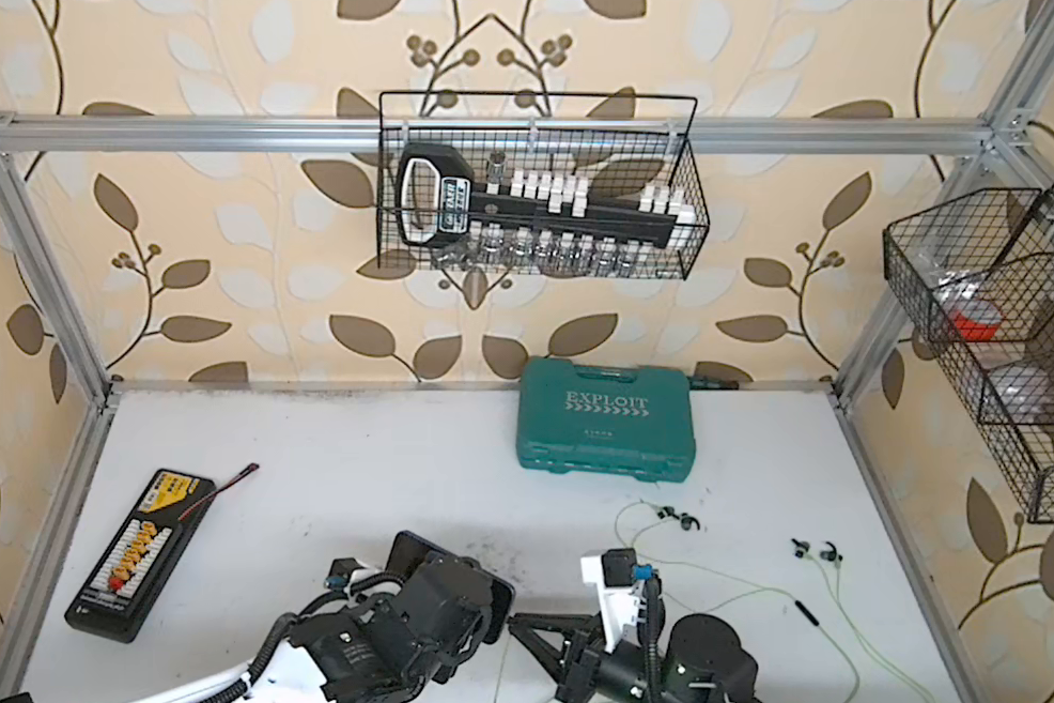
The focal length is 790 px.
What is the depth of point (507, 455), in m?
1.149
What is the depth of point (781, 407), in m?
1.210
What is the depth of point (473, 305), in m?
1.164
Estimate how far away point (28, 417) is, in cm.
108.6
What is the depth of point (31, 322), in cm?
112.4
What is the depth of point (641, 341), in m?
1.202
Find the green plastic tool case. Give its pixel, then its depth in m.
(640, 424), 1.127 m
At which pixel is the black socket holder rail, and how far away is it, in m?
(518, 215), 0.848 m
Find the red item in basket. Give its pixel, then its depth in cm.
(977, 320), 82.2 cm
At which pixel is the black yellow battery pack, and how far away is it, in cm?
(121, 593), 95.7 cm
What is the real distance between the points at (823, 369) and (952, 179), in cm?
33.3
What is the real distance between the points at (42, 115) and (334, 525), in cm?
61.3
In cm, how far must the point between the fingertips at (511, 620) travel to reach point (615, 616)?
11.4
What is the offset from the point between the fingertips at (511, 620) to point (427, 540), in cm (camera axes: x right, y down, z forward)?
-8.6, -7.7, 3.7
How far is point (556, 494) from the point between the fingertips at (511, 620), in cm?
33.2
